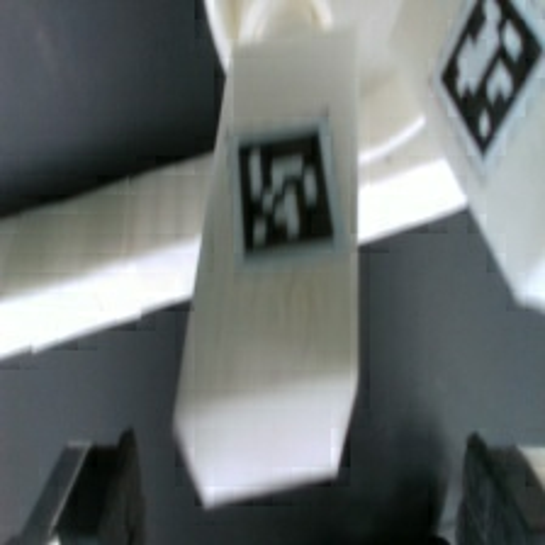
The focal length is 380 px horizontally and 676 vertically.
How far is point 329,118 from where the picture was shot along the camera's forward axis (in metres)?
0.10

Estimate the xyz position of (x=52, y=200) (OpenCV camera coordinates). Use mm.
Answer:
(-103, -18, 178)

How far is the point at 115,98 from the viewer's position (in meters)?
0.16

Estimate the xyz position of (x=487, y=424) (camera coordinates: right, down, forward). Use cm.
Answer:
(19.5, 8.1, 35.7)

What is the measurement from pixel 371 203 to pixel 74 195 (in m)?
0.13

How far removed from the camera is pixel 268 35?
134mm

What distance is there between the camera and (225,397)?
0.07 meters

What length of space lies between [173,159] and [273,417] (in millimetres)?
120

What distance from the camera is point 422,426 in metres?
0.34

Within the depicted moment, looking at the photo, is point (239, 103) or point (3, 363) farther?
point (3, 363)

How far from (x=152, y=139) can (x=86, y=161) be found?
3.0cm

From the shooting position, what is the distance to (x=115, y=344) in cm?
23.1

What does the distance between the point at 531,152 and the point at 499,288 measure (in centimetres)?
19.4

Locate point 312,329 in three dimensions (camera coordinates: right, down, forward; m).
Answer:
(0.007, 0.007, 0.077)

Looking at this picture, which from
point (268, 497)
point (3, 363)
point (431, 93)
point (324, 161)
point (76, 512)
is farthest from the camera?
point (268, 497)

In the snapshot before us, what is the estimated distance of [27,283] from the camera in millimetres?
160

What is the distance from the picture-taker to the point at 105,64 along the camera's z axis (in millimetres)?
153

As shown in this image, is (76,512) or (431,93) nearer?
(76,512)

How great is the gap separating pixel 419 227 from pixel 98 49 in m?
0.17

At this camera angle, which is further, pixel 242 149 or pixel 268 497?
pixel 268 497

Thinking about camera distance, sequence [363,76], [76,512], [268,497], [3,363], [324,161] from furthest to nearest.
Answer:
[268,497], [3,363], [363,76], [324,161], [76,512]

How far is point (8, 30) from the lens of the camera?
0.14 m
